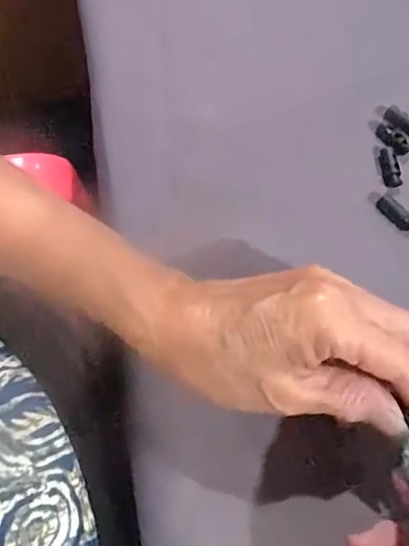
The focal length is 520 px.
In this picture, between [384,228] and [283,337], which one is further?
[384,228]

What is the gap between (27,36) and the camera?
75.1 cm

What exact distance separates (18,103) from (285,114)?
49.4 centimetres

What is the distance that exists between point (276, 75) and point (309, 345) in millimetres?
413

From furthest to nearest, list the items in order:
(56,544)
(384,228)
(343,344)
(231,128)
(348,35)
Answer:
(384,228) → (231,128) → (348,35) → (56,544) → (343,344)

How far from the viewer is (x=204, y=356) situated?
0.763 ft

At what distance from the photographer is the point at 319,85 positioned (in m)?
0.578

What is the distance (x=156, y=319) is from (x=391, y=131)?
195 mm

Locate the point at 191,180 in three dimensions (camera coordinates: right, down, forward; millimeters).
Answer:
(-16, -114, 633)

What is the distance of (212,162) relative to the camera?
24.87 inches

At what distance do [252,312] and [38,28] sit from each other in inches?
27.34

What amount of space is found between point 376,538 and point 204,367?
0.327ft

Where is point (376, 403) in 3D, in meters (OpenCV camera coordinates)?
(0.074, 0.055, 0.239)

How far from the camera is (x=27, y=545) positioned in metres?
0.258

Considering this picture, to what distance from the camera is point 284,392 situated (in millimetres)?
232

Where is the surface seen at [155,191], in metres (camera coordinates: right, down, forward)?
(-0.060, -0.100, 0.628)

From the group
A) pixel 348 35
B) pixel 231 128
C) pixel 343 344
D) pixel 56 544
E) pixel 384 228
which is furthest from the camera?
pixel 384 228

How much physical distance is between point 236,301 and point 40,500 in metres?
0.140

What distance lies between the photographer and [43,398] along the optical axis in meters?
0.296

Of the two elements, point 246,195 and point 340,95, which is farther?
point 246,195

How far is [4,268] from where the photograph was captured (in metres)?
0.267

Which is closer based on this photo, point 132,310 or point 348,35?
point 132,310

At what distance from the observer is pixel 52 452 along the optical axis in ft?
0.929
